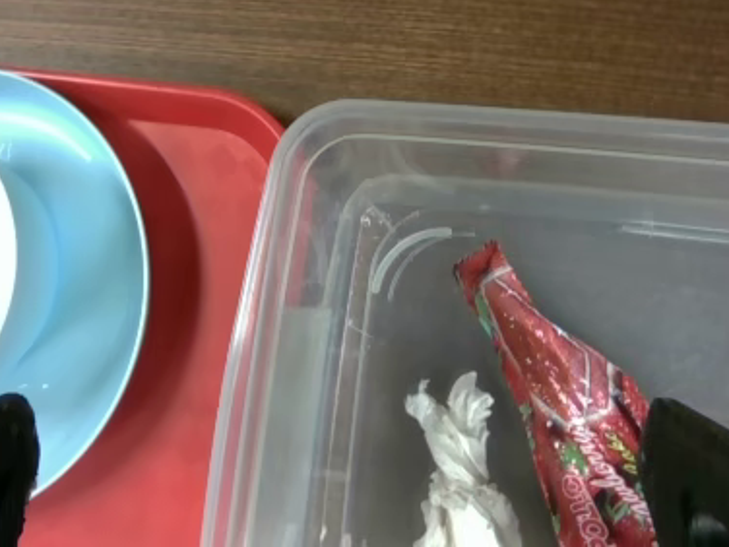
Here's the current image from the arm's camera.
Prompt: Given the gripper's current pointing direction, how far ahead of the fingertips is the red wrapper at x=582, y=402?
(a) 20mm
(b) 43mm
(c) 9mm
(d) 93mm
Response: d

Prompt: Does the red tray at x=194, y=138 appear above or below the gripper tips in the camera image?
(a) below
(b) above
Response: b

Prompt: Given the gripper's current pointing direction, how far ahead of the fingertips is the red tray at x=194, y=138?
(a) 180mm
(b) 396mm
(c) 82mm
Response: a

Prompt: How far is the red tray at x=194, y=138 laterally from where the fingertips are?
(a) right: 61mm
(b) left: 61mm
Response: b

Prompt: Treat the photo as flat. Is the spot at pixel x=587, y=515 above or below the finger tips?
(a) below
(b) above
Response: a

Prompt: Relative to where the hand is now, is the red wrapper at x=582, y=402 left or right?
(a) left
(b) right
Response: b

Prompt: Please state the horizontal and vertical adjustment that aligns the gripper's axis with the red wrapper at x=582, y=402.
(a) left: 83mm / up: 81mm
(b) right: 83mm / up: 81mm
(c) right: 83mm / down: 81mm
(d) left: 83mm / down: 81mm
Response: c

